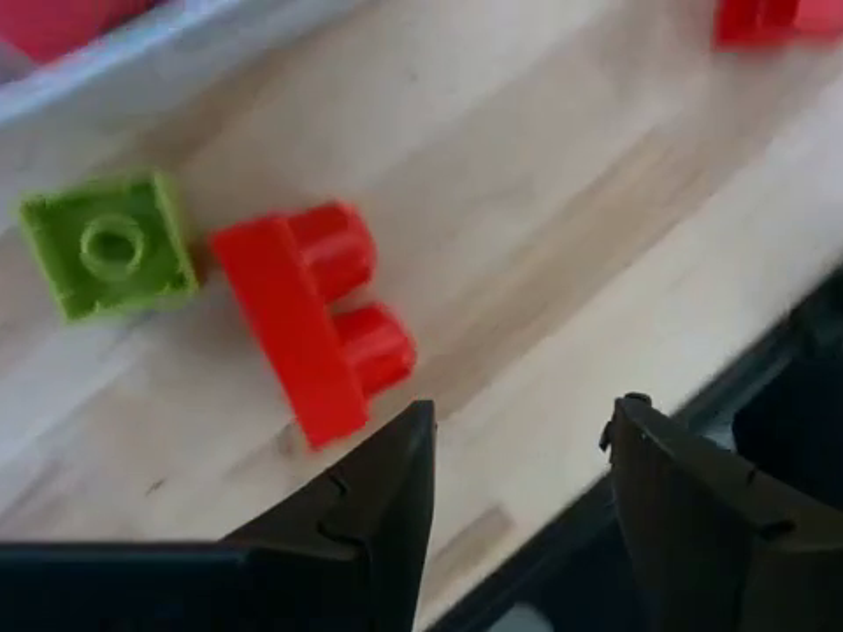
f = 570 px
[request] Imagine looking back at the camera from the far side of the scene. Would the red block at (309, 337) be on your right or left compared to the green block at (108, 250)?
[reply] left
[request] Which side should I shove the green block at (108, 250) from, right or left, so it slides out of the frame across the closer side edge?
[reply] right
